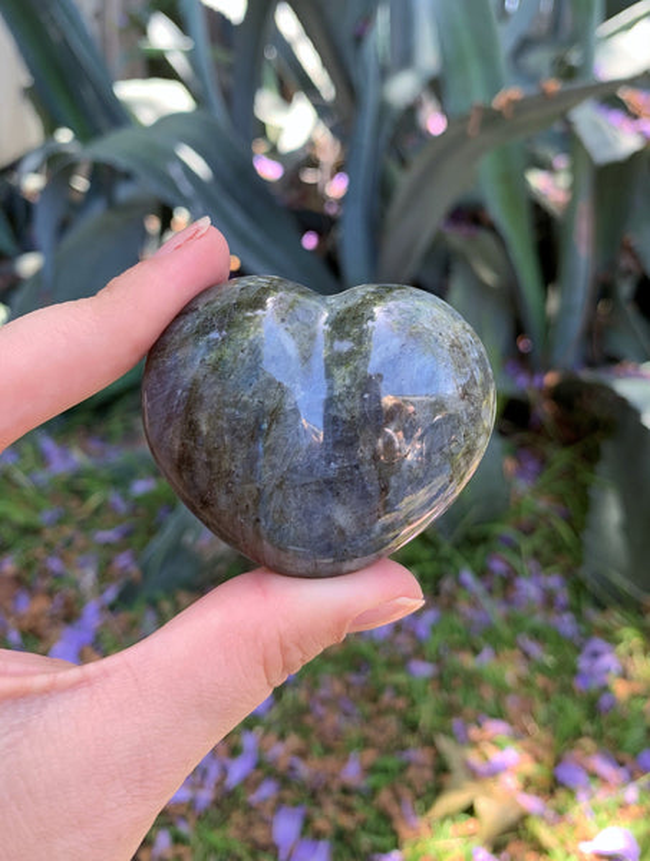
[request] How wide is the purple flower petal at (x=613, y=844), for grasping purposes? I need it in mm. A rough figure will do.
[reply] 18 mm
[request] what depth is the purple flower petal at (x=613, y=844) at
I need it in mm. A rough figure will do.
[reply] 663 mm
